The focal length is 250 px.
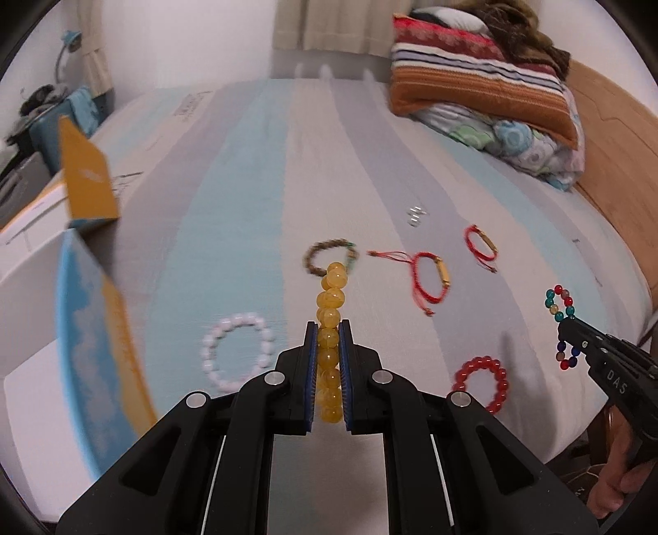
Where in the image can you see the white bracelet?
[237,350]

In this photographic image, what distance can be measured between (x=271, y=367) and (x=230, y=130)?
0.57 meters

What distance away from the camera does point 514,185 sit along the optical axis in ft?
1.67

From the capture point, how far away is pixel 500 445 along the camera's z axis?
0.139 ft

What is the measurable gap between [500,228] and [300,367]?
17.23 inches

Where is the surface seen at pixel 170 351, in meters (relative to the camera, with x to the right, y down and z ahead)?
(-0.148, 0.077, 0.198)

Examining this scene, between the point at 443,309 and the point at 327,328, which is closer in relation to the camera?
the point at 327,328

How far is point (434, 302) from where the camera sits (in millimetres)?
258

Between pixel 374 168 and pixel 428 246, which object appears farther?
pixel 374 168

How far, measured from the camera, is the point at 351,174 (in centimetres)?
41.3

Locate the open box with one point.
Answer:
[95, 329]

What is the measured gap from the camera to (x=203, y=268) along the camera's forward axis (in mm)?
260

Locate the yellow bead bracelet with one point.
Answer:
[330,313]

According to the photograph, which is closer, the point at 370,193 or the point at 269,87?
the point at 370,193

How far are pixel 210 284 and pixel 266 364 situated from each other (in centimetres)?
10.7

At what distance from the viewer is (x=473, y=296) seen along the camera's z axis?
0.27 m

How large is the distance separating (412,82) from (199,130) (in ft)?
2.07

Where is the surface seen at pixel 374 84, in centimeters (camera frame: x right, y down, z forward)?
(20.5, -79.1, 84.8)

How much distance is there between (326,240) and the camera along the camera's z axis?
30.2 cm

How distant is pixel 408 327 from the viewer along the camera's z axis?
23.8 centimetres
